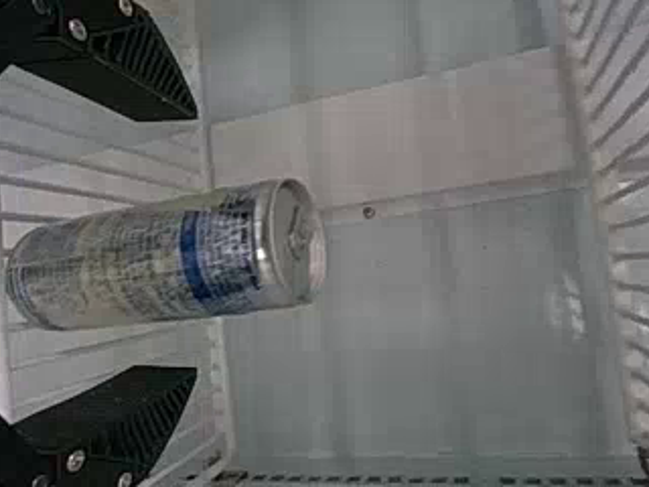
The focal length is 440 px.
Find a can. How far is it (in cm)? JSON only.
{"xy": [136, 252], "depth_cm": 17.1}
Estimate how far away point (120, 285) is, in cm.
17.4
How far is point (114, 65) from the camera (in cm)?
12.7
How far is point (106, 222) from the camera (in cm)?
18.4
